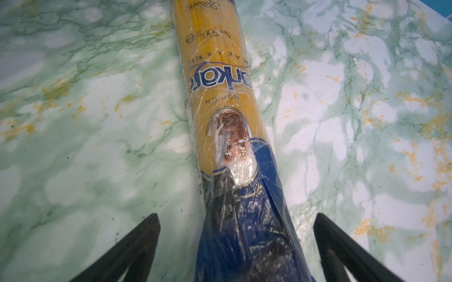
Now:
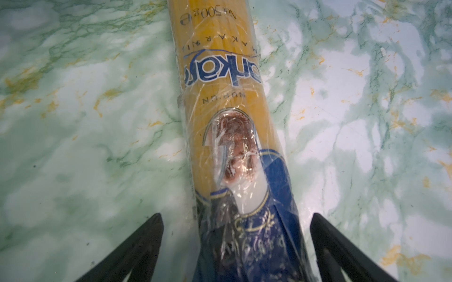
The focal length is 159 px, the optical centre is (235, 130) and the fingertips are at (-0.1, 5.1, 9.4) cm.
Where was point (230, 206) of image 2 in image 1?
[228, 180]
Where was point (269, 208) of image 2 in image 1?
[258, 181]
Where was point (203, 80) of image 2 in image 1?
[205, 86]
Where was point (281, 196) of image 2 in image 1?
[268, 173]
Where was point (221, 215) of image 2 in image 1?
[222, 186]
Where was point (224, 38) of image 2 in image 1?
[221, 53]
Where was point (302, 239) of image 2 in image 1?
[285, 205]
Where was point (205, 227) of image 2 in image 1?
[209, 196]
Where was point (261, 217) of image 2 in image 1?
[252, 188]
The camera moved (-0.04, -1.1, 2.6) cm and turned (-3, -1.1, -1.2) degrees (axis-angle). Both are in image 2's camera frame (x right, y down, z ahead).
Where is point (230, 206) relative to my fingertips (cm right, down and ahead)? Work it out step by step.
In image 1: (228, 180)
Lens distortion: small
Corrected for the turn = (228, 180) rotated by (3, 1.1, 1.2) degrees = (230, 171)
Shift in y = 171 - 206 = -35 px
Pixels from centre = 171 - 130 = 41 px
Depth = (focal length * move down - pixels from centre * move ahead) / shift = (159 * (-1.1) - 41 * 2.6) / (-35) = (-174.9 - 106.6) / (-35) = -281.5 / (-35) = 8.0 cm
Right of the camera: about -0.3 cm
Down from the camera: about 3.6 cm
From the fingertips = (right, down, depth) - fingertips = (-0.3, 3.6, 8.0) - (-0.1, 5.1, 9.4) = (-0.2, -1.5, -1.4) cm
Between the fingers? no
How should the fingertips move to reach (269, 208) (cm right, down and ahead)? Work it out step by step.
In image 1: (258, 181)
Lens distortion: small
Corrected for the turn = (258, 181) rotated by (3, 1.1, 1.2) degrees = (260, 173)
Shift in y = 173 - 208 = -35 px
Pixels from centre = 173 - 130 = 43 px
Depth = (focal length * move down - pixels from centre * move ahead) / shift = (159 * (-1.1) - 43 * 2.6) / (-35) = (-174.9 - 111.8) / (-35) = -286.7 / (-35) = 8.2 cm
Right of the camera: about 1.7 cm
Down from the camera: about 3.8 cm
From the fingertips = (right, down, depth) - fingertips = (1.7, 3.8, 8.2) - (-0.1, 5.1, 9.4) = (1.8, -1.3, -1.2) cm
Between the fingers? maybe
